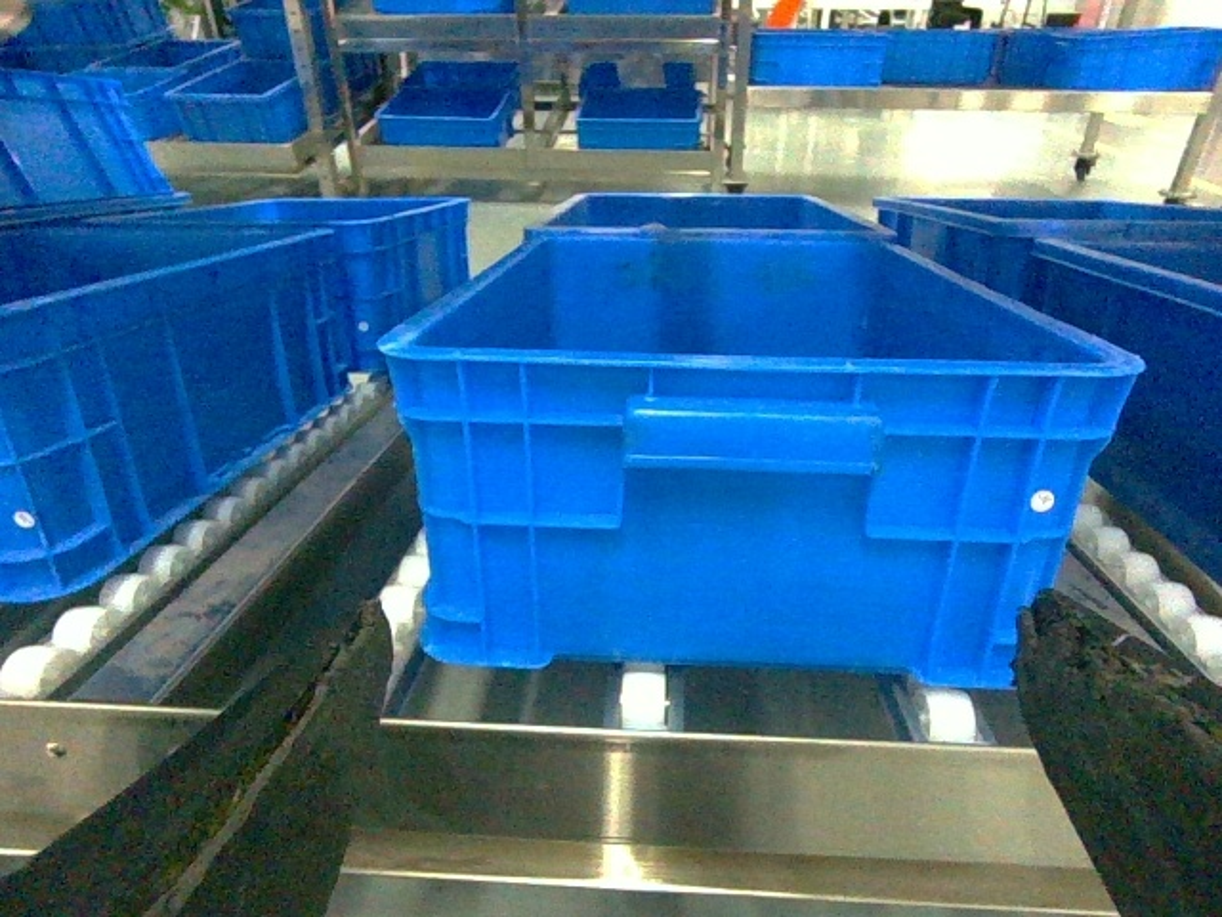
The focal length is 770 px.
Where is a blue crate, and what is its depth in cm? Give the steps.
Pixel: (753, 449)
Endpoints: (413, 440), (1086, 468)
Apparent size = √((1086 - 413)² + (468 - 440)²) = 674 px
Real size ≈ 28.7 cm
Distance = focal length · real size / apparent size = 770 · 28.7 / 674 = 32.8 cm
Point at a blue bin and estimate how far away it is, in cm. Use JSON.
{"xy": [982, 239], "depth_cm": 77.3}
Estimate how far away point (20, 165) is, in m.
0.859
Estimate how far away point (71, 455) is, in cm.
42.4
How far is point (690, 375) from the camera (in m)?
0.306
